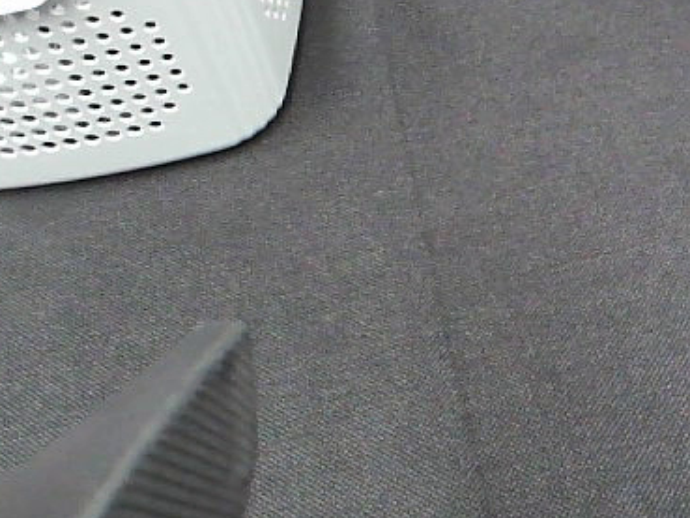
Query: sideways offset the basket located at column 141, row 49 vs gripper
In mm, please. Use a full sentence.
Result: The lateral shift required before the jaws line up with the basket located at column 141, row 49 is 128 mm left.
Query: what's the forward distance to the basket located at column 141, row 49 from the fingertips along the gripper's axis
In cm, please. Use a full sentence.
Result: For the fingertips to be even with the basket located at column 141, row 49, the arm must advance 25.4 cm.
